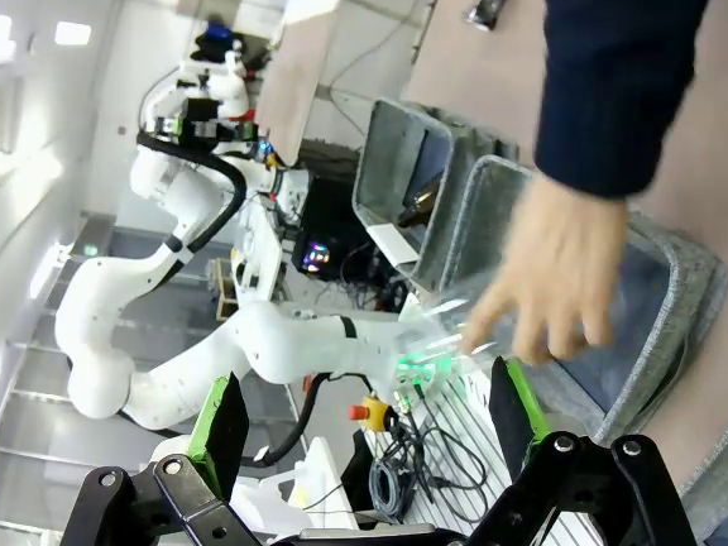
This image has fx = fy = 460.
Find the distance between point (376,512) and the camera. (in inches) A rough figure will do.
37 inches
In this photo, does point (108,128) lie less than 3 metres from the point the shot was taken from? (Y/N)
N
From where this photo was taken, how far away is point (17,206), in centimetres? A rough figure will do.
260 centimetres
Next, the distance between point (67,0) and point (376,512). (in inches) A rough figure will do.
157 inches
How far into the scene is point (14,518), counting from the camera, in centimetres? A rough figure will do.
176 centimetres
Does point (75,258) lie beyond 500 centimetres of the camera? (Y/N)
N
